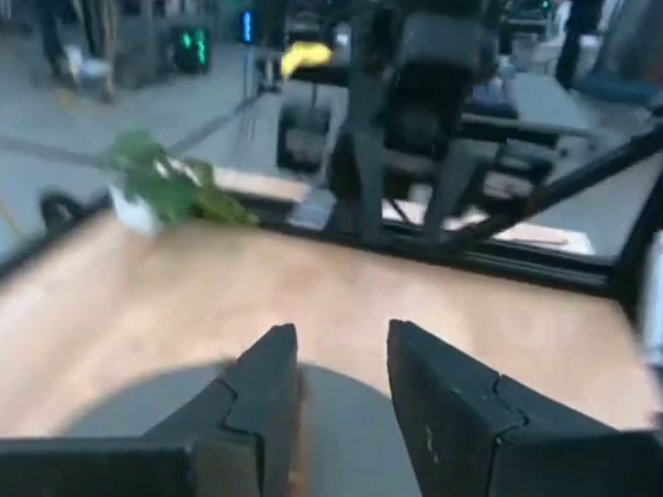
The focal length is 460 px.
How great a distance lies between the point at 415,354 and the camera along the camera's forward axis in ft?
0.279

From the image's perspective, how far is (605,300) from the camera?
61.2cm

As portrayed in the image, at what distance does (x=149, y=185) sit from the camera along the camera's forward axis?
1.809 feet

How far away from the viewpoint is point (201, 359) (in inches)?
17.58

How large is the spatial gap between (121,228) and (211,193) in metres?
0.141

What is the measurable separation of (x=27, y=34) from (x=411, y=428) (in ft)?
20.401

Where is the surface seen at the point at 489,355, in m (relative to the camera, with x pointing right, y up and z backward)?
(0.167, -0.115, -0.499)

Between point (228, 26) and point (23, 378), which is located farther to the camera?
point (228, 26)

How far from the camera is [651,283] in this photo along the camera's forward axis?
0.549 meters

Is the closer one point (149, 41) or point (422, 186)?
point (422, 186)

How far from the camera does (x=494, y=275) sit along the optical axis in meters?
0.630

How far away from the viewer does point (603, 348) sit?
0.530 metres

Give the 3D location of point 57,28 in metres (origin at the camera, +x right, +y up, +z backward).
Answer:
(-2.639, 2.114, -4.174)

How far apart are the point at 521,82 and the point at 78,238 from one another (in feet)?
4.231

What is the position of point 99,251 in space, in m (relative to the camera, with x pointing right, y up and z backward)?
(-0.309, -0.004, -0.581)

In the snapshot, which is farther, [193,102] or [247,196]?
[193,102]

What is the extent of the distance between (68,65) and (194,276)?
4.731m

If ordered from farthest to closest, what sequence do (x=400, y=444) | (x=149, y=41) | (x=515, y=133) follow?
1. (x=149, y=41)
2. (x=515, y=133)
3. (x=400, y=444)

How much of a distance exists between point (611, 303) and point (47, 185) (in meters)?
2.878

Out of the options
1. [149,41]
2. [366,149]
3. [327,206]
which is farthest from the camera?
[149,41]

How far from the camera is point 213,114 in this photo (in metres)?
3.980

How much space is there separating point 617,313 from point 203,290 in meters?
0.512

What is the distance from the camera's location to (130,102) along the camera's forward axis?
4095 mm
